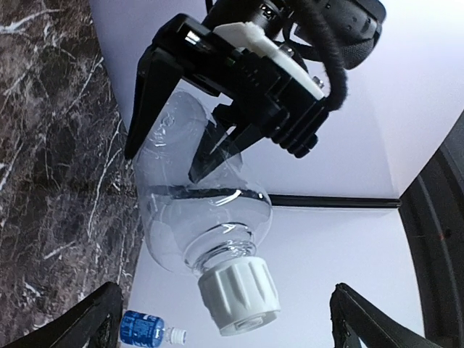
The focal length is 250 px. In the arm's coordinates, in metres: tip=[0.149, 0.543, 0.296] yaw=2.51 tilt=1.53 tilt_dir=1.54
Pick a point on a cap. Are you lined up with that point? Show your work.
Cap: pixel (237, 289)
Where the gripper would land, going straight down: (209, 299)
Error right in the picture ≈ 0.008 m
Error up in the picture ≈ 0.010 m
Picture right, in the arm's axes = (cos(yaw), sin(yaw)) = (cos(2.51), sin(2.51)) = (-0.807, 0.590)
Picture up, in the arm's axes = (-sin(yaw), cos(yaw)) = (-0.590, -0.807)
Move = error right · picture right + error up · picture up = 0.008 · (-0.807, 0.590) + 0.010 · (-0.590, -0.807) = (-0.012, -0.003) m
New position = tip + move = (0.149, 0.543) + (-0.012, -0.003) = (0.137, 0.540) m
Distance to move = √((-0.012)² + (-0.003)²) = 0.012 m
Lined up (within 0.02 m)? 0.012 < 0.02, so yes
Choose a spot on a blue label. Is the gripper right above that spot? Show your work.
Blue label: pixel (142, 330)
Where the gripper would land, going straight down: (209, 299)
Error right in the picture ≈ -0.180 m
Error up in the picture ≈ -0.286 m
Picture right, in the arm's axes = (cos(yaw), sin(yaw)) = (cos(2.51), sin(2.51)) = (-0.807, 0.590)
Picture up, in the arm's axes = (-sin(yaw), cos(yaw)) = (-0.590, -0.807)
Move = error right · picture right + error up · picture up = -0.180 · (-0.807, 0.590) + (-0.286) · (-0.590, -0.807) = (0.314, 0.125) m
New position = tip + move = (0.149, 0.543) + (0.314, 0.125) = (0.463, 0.668) m
Distance to move = √(0.314² + 0.125²) = 0.338 m
Lined up (within 0.02 m)? 0.338 ≥ 0.02, so no
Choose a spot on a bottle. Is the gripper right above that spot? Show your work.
Bottle: pixel (206, 217)
Where the gripper would land, going straight down: (209, 299)
Error right in the picture ≈ 0.034 m
Error up in the picture ≈ -0.005 m (as if seen from straight overhead; perspective puts the point's pixel above the landing spot)
Picture right, in the arm's axes = (cos(yaw), sin(yaw)) = (cos(2.51), sin(2.51)) = (-0.807, 0.590)
Picture up, in the arm's axes = (-sin(yaw), cos(yaw)) = (-0.590, -0.807)
Move = error right · picture right + error up · picture up = 0.034 · (-0.807, 0.590) + (-0.005) · (-0.590, -0.807) = (-0.024, 0.024) m
New position = tip + move = (0.149, 0.543) + (-0.024, 0.024) = (0.125, 0.567) m
Distance to move = √((-0.024)² + 0.024²) = 0.034 m
Lined up (within 0.02 m)? 0.034 ≥ 0.02, so no
